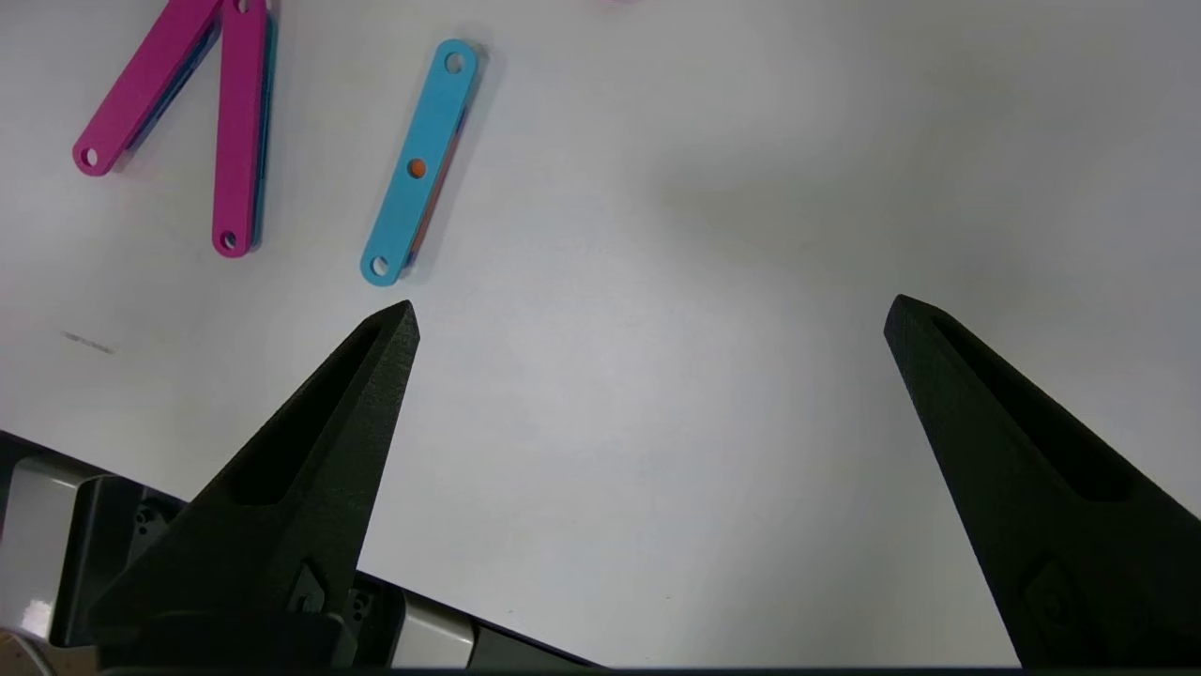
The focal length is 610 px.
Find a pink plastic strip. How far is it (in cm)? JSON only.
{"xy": [110, 137], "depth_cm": 30.8}
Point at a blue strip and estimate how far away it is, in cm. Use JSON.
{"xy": [439, 114], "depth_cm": 27.9}
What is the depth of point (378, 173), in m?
0.302
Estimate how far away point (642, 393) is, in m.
0.301
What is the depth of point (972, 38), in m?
0.254
